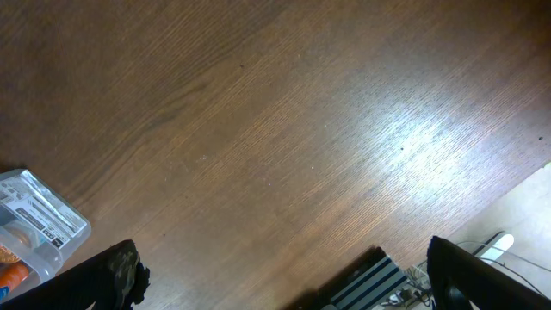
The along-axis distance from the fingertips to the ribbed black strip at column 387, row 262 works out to 22.2 cm.
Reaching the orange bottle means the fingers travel 33.3 cm to the left, 21.8 cm down and 18.5 cm forward.
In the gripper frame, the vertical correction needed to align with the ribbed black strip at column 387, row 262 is 23.0 cm down.
